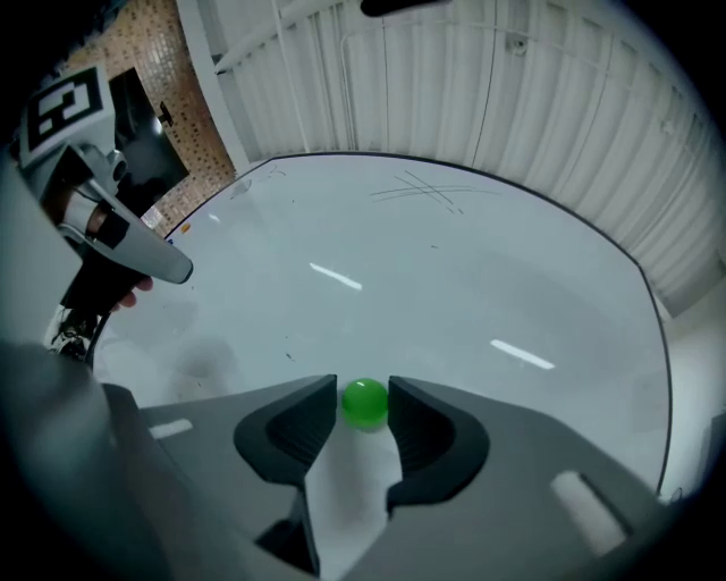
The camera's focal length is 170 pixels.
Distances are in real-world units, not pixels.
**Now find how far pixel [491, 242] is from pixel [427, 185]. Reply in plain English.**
~154 millimetres

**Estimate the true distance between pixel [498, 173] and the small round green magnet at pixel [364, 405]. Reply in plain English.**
About 1980 millimetres.

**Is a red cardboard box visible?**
No

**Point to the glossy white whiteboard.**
[488, 284]

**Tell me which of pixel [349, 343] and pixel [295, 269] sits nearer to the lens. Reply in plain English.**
Closer: pixel [349, 343]

